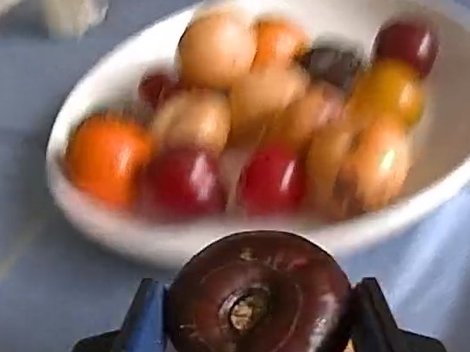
<question>A tray lid slides in from the camera's right side. Which is hidden last: the orange fruit at column 109, row 149 or the small red tomato at column 272, row 183?</question>
<answer>The orange fruit.</answer>
<question>To bring the small red tomato at column 272, row 183 into the middle of the view after focusing on the orange fruit at column 109, row 149, should I tell the operator to pan right or left?</question>
<answer>Right.</answer>
